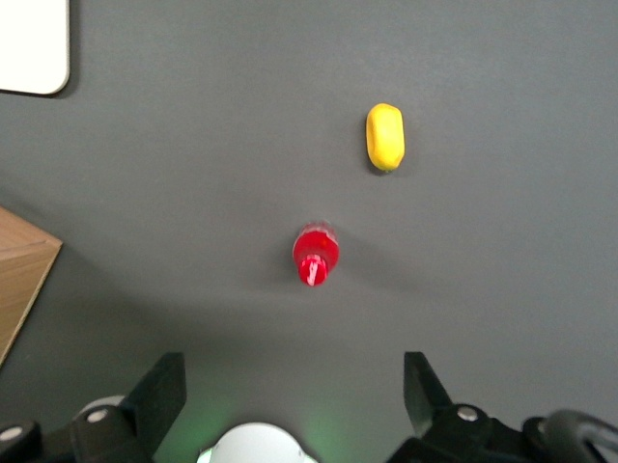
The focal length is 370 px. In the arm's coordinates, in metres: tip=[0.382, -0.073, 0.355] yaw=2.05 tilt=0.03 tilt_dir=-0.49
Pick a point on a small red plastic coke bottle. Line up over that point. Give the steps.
Small red plastic coke bottle: at (316, 246)
Where the gripper would land: (308, 261)
Error right in the picture ~ 0.006 m
Error up in the picture ~ 0.006 m
Picture right, in the arm's axes = (cos(yaw), sin(yaw)) = (cos(2.05), sin(2.05)) = (-0.461, 0.887)
Picture up, in the arm's axes = (-sin(yaw), cos(yaw)) = (-0.887, -0.461)
Move = error right * picture right + error up * picture up = 0.006 * (-0.461, 0.887) + 0.006 * (-0.887, -0.461) = (-0.008, 0.003) m
Target = tip + move = (0.382, -0.073) + (-0.008, 0.003) = (0.374, -0.070) m
Distance to move = sqrt((-0.008)**2 + 0.003**2) = 0.009 m
Lined up already (within 0.02 m)? 0.009 < 0.02, so yes
